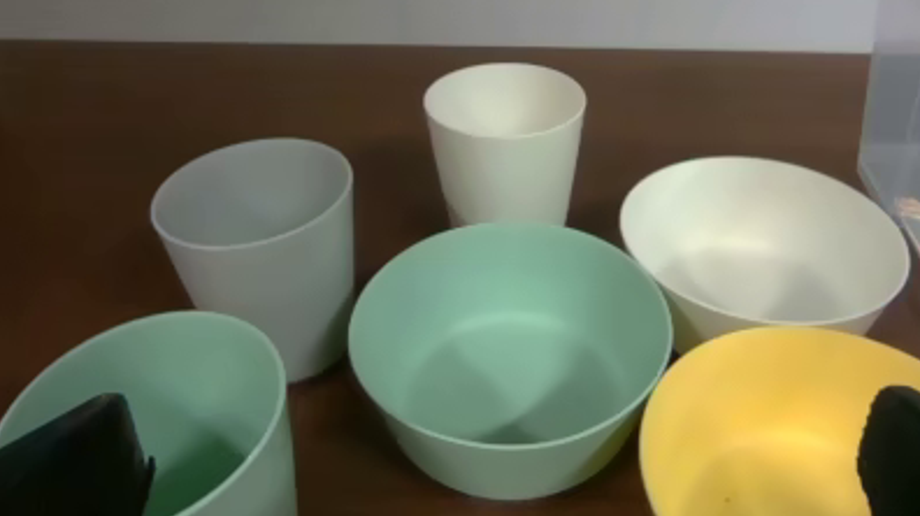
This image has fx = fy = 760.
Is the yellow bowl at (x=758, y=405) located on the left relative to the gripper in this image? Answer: no
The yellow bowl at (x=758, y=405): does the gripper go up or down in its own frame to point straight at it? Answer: down
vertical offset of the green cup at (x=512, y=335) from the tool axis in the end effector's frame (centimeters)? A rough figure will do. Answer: 14 cm down
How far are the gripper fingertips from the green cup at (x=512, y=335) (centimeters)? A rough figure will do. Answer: approximately 24 cm
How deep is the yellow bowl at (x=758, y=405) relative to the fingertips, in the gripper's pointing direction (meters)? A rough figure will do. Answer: approximately 0.14 m
